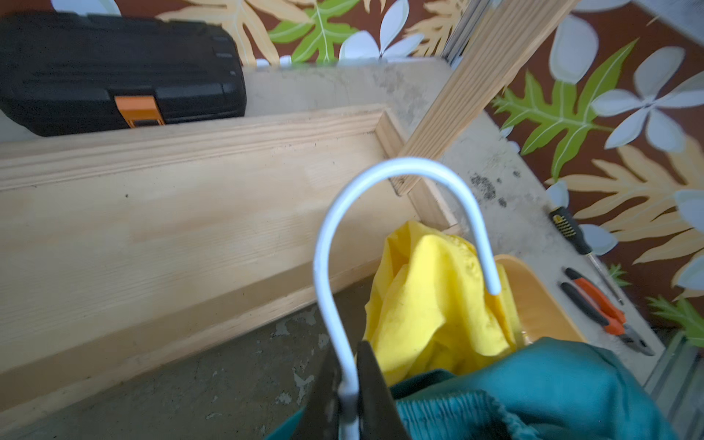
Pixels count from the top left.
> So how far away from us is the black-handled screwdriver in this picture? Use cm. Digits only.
46.1
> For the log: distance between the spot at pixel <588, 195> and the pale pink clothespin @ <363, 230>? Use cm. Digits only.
can't see any pale pink clothespin
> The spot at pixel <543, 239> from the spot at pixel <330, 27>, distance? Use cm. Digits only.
54.9
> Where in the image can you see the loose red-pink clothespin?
no loose red-pink clothespin in view
